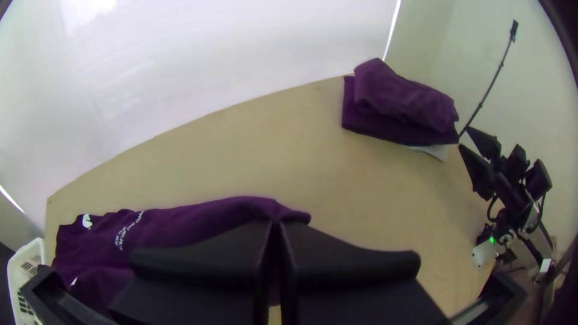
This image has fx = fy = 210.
how far away is the spot at column 195, row 69 from the spot at column 425, row 283
In cm, please. Just the number.
73.1
Say how far the spot at column 257, row 106 is from the spot at column 363, row 92. In cm, please. Just the number.
26.6
How much further from the camera does the spot at column 195, row 69 appear to be than the spot at column 363, row 92 (cm)? Just the number.
9.6
how far is the spot at column 332, row 41 from the spot at column 409, row 40 in real life
In cm, please. Just the number.
64.9
Is the spot at column 208, row 86 nearer to the point the photo was taken from than the spot at column 332, row 41? Write 1 for yes and 0 for no.
1
Of the two, the spot at column 409, row 40 and the spot at column 257, row 106, which is closest to the camera?
spot at column 257, row 106
How far off is the spot at column 425, row 283 from whoever took this picture (cm)? Just the number.
25.7
